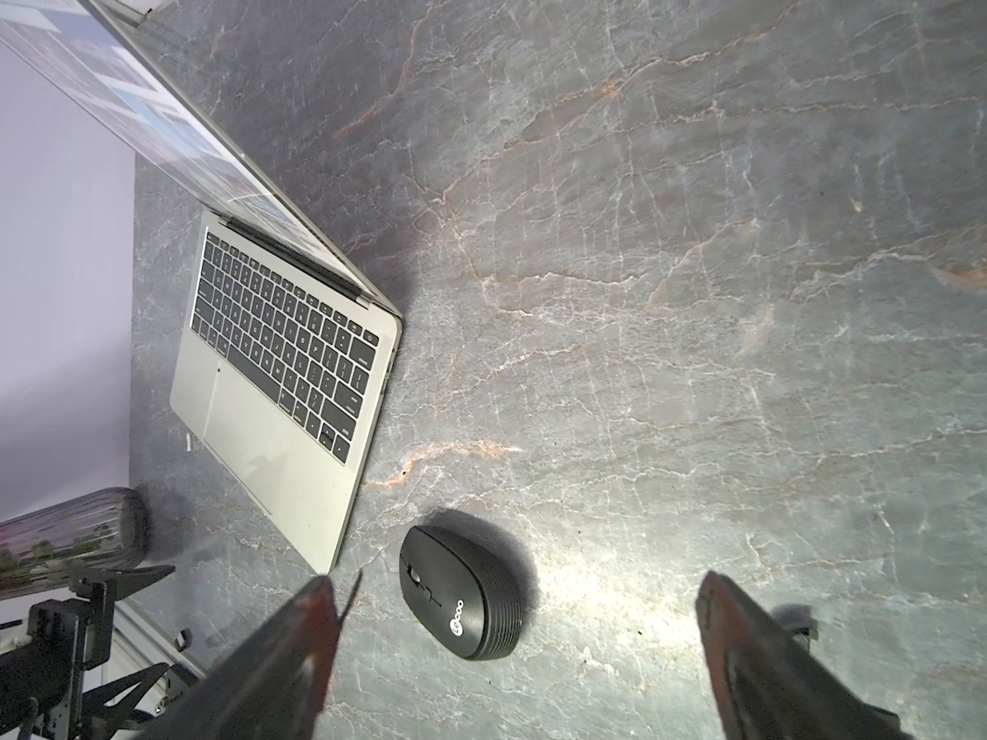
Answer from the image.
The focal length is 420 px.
teleop here, will the black mouse fit between the pads at 10 cm open? Answer yes or no.
Yes
Length of the black mouse (longest side)? I need it in cm. A rough figure will do. Reply in plain English.
About 9 cm.
Please identify which of the laptop and the black mouse is nearest the camera. Reply in plain English.
The black mouse sits closer.
I need the actual distance from the black mouse at pixel (460, 589) to the laptop at pixel (289, 341), not the on-screen one. I need it in cm. A rough figure will do. Reply in plain English.
About 25 cm.
